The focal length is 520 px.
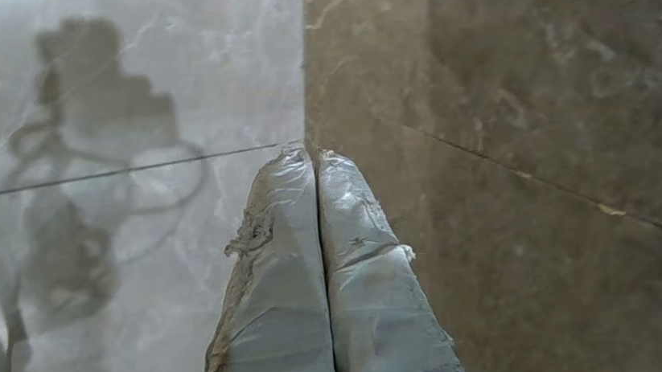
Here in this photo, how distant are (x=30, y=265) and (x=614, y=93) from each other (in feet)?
1.79

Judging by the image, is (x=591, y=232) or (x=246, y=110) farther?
(x=246, y=110)

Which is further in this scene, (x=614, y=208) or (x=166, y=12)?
(x=166, y=12)

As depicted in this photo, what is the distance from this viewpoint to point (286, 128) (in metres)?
0.63

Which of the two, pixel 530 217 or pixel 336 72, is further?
pixel 336 72

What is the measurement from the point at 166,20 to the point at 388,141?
0.840ft

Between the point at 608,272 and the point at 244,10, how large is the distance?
1.378 feet

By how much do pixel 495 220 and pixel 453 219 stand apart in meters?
0.05

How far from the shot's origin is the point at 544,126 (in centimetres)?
35.6

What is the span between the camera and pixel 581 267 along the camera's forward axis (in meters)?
0.35

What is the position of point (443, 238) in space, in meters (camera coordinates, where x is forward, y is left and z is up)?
(0.462, -0.096, -0.046)

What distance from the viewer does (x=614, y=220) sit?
0.33m

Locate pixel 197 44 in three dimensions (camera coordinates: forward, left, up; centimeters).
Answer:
(53.7, 14.3, 15.1)

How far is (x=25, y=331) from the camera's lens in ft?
1.77

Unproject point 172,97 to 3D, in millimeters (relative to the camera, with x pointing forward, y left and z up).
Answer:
(542, 172, 96)

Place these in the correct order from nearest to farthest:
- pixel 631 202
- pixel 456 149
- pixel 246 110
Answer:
pixel 631 202 → pixel 456 149 → pixel 246 110

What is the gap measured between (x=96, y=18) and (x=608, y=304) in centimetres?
48.5

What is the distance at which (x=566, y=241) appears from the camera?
1.162 ft

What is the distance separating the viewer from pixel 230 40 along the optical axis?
0.56 meters

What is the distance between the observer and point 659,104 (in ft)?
0.96

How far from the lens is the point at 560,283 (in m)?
0.36

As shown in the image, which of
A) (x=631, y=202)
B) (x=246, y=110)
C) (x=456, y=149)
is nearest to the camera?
(x=631, y=202)

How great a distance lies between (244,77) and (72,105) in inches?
7.39
